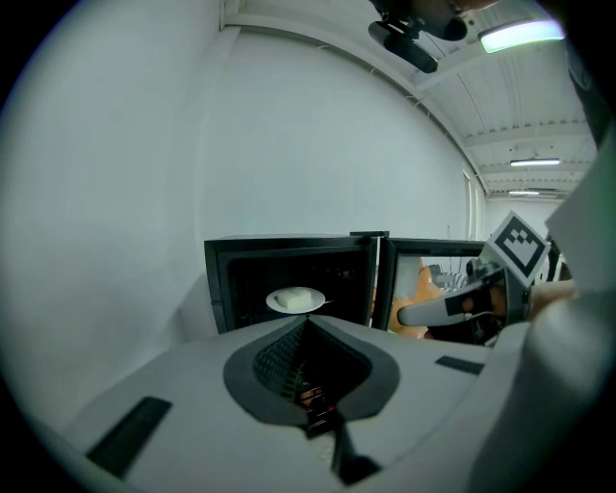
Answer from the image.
Depth estimate for the surface at (x=323, y=186), please. I need it in inches. ~30.7 in
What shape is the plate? Round
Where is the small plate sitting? The plate is inside the open black box-like appliance.
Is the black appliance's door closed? No, its door is standing open.
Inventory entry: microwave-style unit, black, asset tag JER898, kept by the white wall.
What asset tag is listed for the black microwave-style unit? JER898
From the camera, how far is the pale block seen at (x=298, y=298), in inches? ~13.6 in
